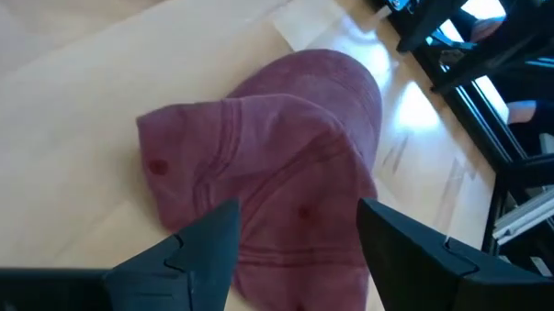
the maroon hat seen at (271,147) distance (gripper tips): 75 mm
